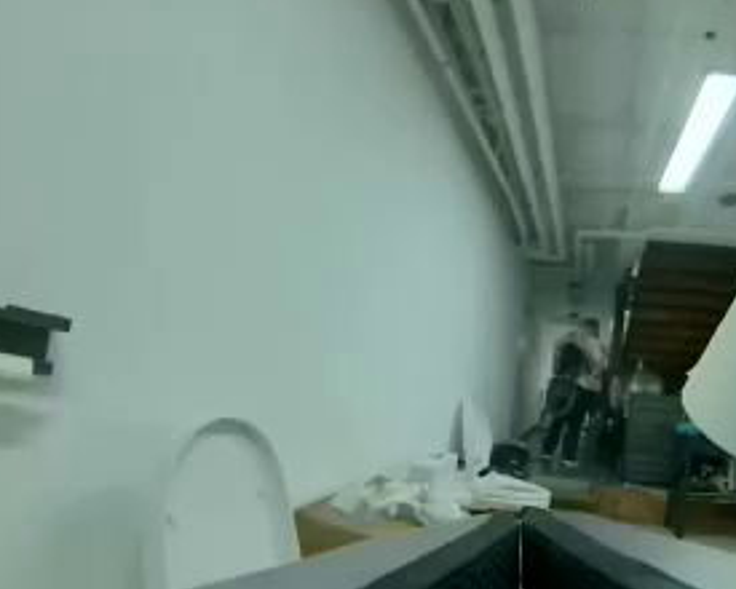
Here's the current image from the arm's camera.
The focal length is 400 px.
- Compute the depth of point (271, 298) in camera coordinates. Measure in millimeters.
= 1173
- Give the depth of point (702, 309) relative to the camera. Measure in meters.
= 3.212
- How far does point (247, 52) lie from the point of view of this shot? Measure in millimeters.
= 992
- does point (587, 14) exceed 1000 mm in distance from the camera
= yes
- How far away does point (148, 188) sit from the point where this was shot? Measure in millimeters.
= 836
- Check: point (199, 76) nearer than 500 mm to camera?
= no
